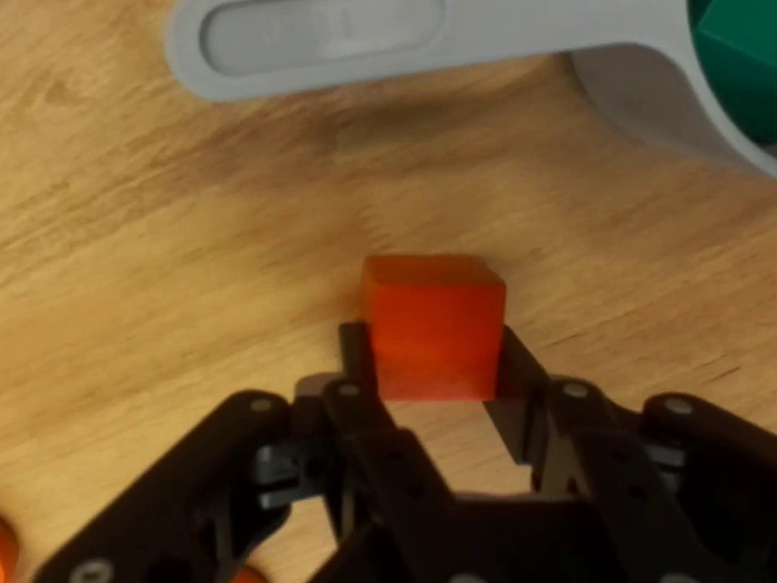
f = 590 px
Prompt: Which of the two, the straight light-grey handle @ [315, 37] or the small red-orange cube @ [435, 332], is further from the camera?
[1] the straight light-grey handle [2] the small red-orange cube
Response: 2

Prompt: Tell me how wide the small red-orange cube @ [435, 332] is.
[1] 34 mm [2] 6 mm [3] 11 mm [4] 19 mm
Response: 1

Prompt: What is the true 3D distance from the small red-orange cube @ [435, 332] to the angular dark-green block @ [771, 72]?
[1] 47 mm [2] 89 mm [3] 25 mm [4] 13 mm
Response: 2

Prompt: camera to the wooden tabletop @ [63, 243] distance pls
[1] 110 mm [2] 164 mm
Response: 2

Prompt: In three-dimensional space, how far apart are the wooden tabletop @ [63, 243] and the straight light-grey handle @ [315, 37]?
[1] 70 mm [2] 99 mm
Response: 2

